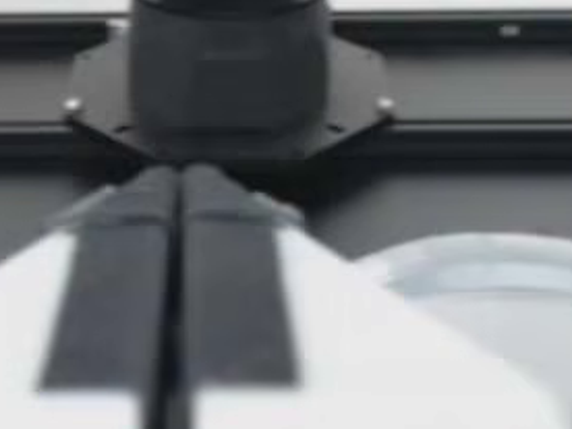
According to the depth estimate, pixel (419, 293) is 0.669 m from the camera.
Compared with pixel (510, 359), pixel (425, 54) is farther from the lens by 0.307 m.
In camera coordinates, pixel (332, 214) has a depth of 0.740 m.
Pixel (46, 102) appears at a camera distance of 0.853 m.
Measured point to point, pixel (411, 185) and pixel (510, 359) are 0.171 m apart.
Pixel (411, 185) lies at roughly 0.771 m from the camera.
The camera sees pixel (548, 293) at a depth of 0.671 m.
